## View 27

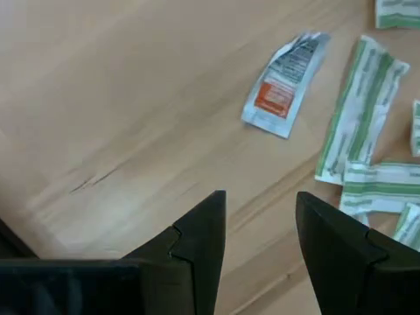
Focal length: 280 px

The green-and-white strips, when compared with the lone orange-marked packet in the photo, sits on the right.
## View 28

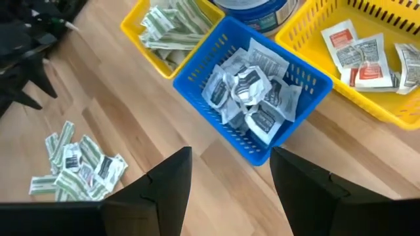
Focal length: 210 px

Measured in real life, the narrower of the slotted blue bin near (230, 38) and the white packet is the white packet.
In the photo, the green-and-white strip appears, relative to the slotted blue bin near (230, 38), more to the left.
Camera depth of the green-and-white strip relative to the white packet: farther.
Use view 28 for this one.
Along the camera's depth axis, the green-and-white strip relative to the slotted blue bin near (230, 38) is farther.
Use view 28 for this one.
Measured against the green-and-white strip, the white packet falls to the right in the image.
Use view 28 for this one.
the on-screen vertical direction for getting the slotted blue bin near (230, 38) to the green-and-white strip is down
